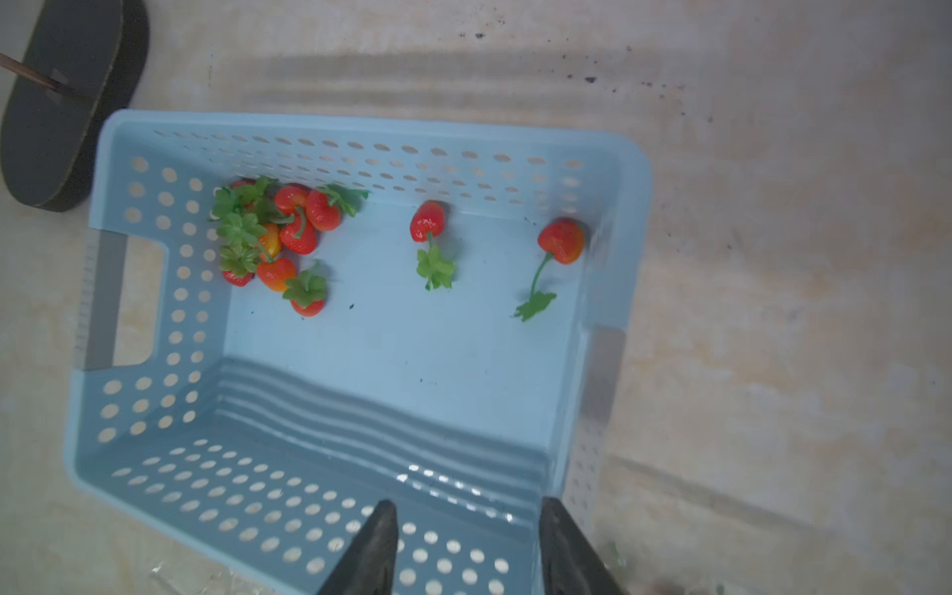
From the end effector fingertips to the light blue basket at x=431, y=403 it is 0.13 meters.
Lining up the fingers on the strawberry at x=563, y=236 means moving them 0.05 meters to the right and 0.04 meters up.
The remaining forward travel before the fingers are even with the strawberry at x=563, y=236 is 0.12 meters.
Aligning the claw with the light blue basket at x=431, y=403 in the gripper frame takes 0.03 meters to the left and 0.06 meters down.
